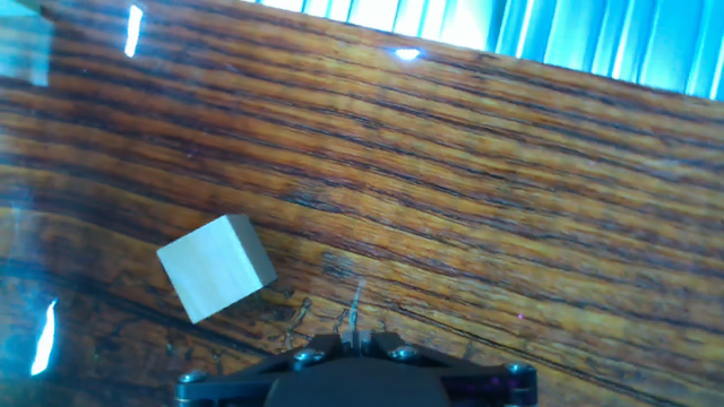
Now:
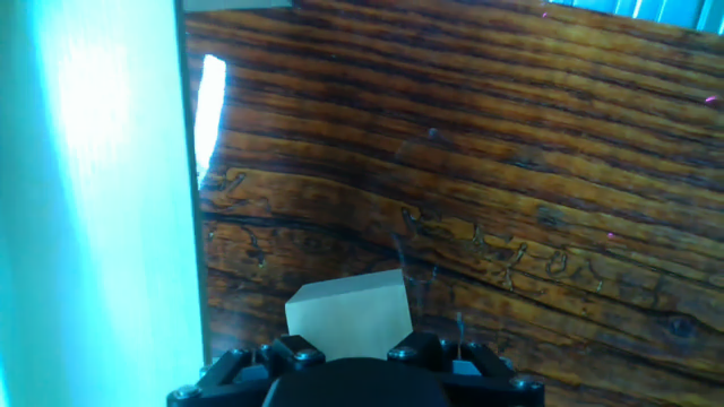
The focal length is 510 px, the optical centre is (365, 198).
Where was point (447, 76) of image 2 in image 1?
[216, 97]
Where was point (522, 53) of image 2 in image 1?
[299, 74]
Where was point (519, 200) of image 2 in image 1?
[301, 245]
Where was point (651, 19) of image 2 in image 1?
[439, 40]
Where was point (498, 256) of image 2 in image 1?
[276, 315]
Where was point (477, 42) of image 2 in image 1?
[251, 59]
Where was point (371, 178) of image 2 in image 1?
[124, 216]
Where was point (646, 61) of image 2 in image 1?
[437, 86]
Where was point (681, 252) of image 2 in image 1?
[490, 312]
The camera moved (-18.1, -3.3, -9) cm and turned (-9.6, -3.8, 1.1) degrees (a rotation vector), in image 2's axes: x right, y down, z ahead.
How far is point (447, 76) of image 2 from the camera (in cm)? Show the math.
In image 1: (216, 97)
Lens distortion: small
With the camera's turn undone = (216, 97) rotated by (9.6, 3.8, -1.1) degrees = (243, 10)
Disparity in x = 243 - 447 = -204 px
Pixels from centre = 243 - 365 = -122 px
Depth = (focal length * move right - pixels from centre * move ahead) / disparity = (510 * (-18.1) - (-122) * (-9)) / (-204) = (-9231 - 1098) / (-204) = -10329 / (-204) = 50.6 cm
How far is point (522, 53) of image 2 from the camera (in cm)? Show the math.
In image 1: (299, 74)
Lens distortion: small
With the camera's turn undone = (299, 74) rotated by (9.6, 3.8, -1.1) degrees = (327, -19)
Disparity in x = 327 - 522 = -195 px
Pixels from centre = 327 - 365 = -38 px
Depth = (focal length * move right - pixels from centre * move ahead) / disparity = (510 * (-18.1) - (-38) * (-9)) / (-195) = (-9231 - 342) / (-195) = -9573 / (-195) = 49.1 cm
